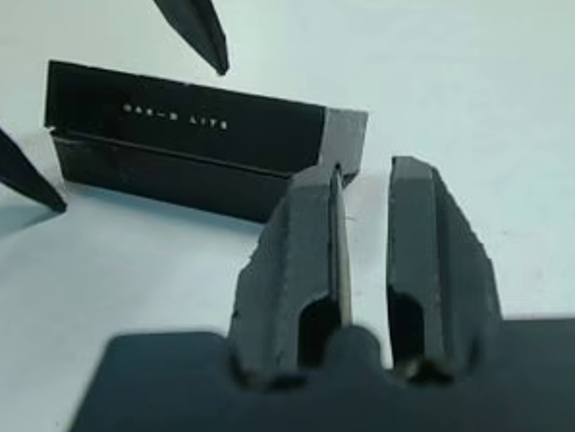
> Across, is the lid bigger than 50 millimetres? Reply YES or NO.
NO
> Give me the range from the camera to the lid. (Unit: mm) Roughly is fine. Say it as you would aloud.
Two hundred fourteen millimetres
